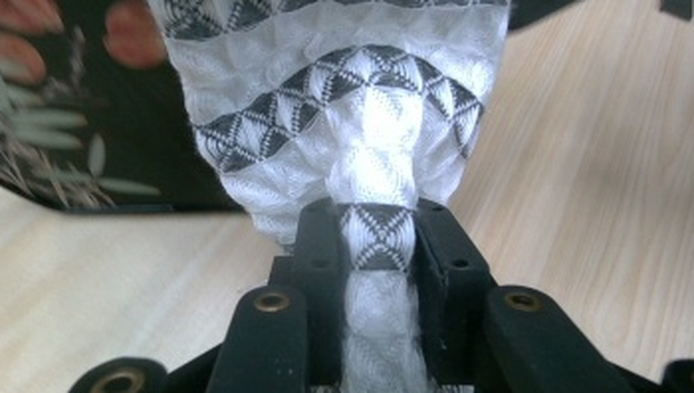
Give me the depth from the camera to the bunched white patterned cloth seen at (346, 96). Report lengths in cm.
That's 8.7 cm.

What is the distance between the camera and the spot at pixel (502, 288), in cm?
It's roughly 7.3 cm from the lens.

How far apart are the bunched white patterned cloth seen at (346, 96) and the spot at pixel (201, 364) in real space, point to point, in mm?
I'd say 56 mm.

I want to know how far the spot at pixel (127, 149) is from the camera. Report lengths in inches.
It's about 5.6 in away.

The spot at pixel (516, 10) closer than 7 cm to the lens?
nope

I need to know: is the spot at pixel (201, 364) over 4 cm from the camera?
yep

